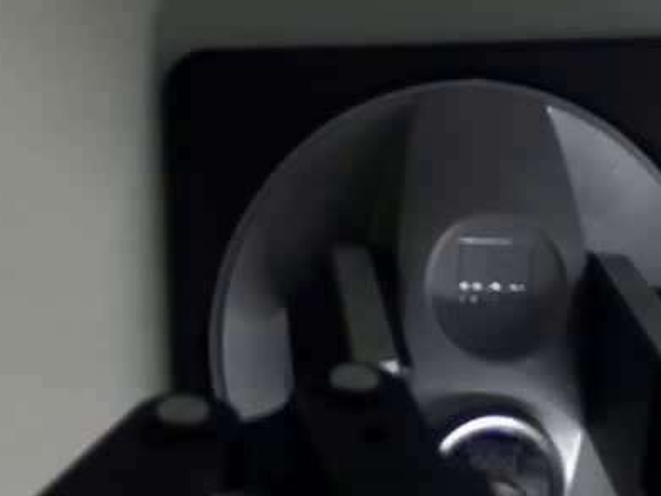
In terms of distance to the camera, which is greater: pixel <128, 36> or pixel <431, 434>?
Probably pixel <128, 36>.
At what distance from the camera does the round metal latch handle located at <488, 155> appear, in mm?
Close to 166 millimeters.
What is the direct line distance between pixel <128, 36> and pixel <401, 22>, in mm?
Straight line: 41 millimeters.
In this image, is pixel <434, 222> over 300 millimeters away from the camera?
no
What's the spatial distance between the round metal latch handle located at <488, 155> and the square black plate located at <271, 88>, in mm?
I'd say 33 millimeters.
